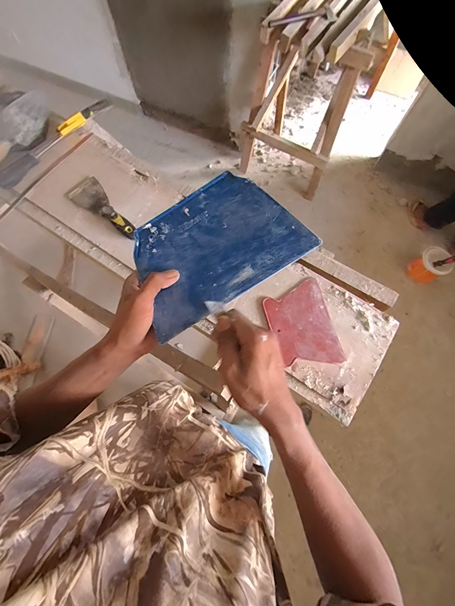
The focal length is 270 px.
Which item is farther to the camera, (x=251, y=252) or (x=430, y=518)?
(x=430, y=518)

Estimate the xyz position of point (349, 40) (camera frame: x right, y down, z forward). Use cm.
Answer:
(47.3, -102.1, 103.5)

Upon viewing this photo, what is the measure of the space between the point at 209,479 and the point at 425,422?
148.1 cm

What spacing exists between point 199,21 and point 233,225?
1881 millimetres

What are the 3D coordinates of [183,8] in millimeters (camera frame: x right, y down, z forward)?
(-245, -1621, 1467)

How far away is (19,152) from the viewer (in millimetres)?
623

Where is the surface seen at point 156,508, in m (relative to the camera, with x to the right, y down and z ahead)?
(-0.066, 0.192, 0.248)

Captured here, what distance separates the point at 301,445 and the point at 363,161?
2135 mm

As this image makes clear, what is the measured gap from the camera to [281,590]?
0.912 feet

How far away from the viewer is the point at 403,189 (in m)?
1.722

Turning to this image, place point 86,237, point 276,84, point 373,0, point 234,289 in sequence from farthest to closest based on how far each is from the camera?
point 276,84 → point 373,0 → point 86,237 → point 234,289

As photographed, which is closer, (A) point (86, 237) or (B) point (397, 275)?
(A) point (86, 237)

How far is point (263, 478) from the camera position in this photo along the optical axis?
0.410m

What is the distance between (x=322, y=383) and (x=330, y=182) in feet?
5.521

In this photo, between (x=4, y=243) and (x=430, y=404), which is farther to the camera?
(x=4, y=243)

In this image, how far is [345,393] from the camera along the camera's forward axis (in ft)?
1.572

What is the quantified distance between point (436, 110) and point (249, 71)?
1039 millimetres

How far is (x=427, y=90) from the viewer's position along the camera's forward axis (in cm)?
144.2

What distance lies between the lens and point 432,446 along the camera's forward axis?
129.6 centimetres

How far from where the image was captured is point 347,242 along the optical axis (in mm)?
1570

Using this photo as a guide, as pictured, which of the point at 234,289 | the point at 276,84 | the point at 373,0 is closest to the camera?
the point at 234,289

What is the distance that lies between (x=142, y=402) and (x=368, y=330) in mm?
418

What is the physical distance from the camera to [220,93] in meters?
1.708
